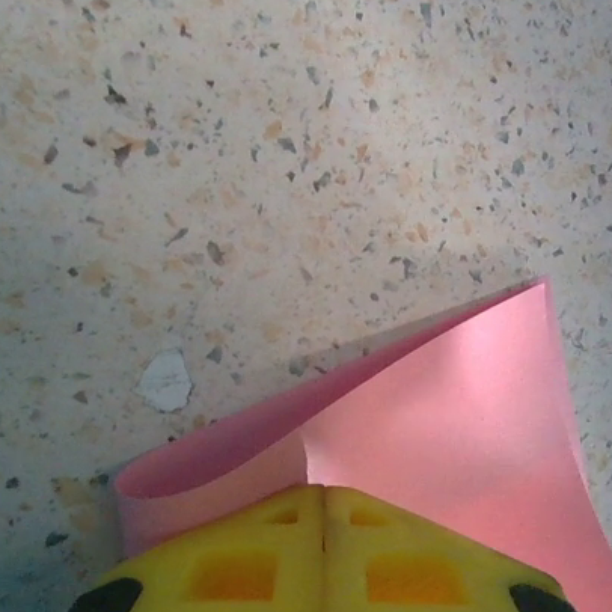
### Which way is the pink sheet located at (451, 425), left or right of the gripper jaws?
Right.

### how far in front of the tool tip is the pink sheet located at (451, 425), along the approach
0.021 m.

